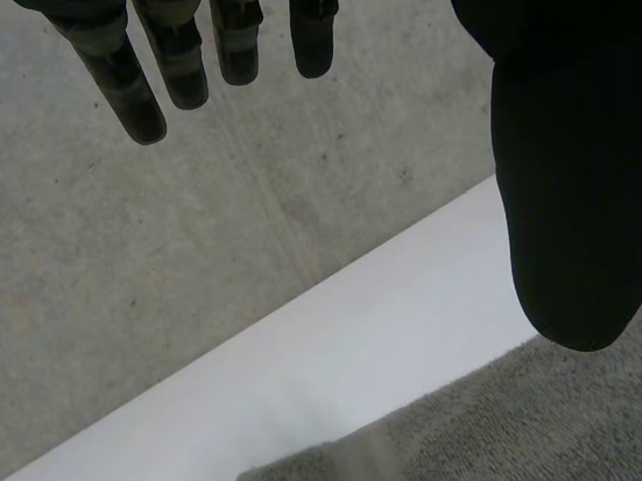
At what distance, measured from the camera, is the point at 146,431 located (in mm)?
457

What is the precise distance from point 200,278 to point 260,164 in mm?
166

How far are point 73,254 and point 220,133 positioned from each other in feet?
0.732

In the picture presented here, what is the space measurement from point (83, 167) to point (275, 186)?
0.227 metres

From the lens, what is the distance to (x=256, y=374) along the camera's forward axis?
46.9 cm

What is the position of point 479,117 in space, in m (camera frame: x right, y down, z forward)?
(0.264, -0.206, 0.760)

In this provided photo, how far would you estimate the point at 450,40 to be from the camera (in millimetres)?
728

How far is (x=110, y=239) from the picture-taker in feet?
1.741

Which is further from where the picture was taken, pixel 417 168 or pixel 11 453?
pixel 417 168

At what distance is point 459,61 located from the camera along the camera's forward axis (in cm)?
73.8

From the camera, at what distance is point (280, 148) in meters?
0.614

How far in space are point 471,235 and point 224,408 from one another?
0.340m

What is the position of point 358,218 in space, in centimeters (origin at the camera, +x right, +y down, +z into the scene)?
(5.4, -3.2, 66.7)

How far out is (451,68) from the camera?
730mm

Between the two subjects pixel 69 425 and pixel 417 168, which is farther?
pixel 417 168

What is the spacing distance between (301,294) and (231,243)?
119 mm

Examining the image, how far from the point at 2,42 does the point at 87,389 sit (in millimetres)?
385

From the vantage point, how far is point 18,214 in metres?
0.493

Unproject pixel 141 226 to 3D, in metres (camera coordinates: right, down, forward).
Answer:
(-0.212, -0.016, 0.544)

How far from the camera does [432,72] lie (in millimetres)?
715
